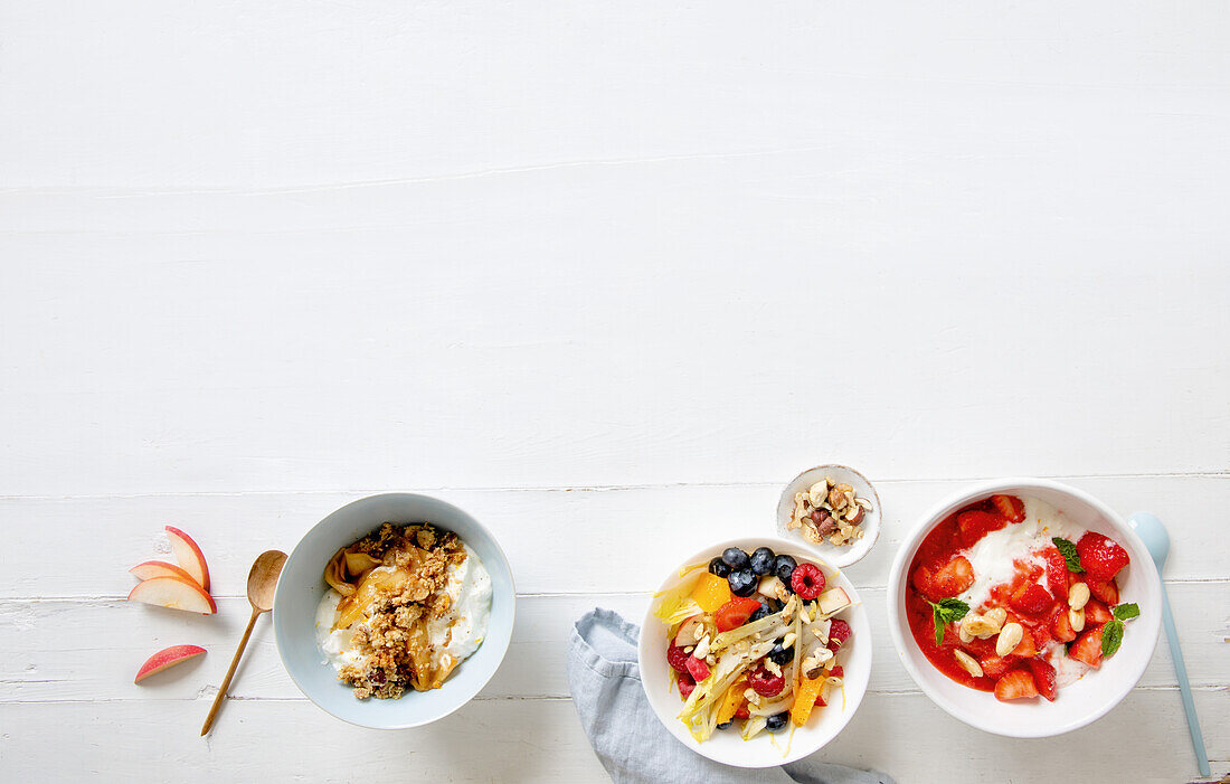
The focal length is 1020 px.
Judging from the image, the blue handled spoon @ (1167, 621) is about 17.5 cm long.
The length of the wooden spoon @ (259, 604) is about 13.2 cm.
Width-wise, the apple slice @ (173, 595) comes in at 2.1 cm.
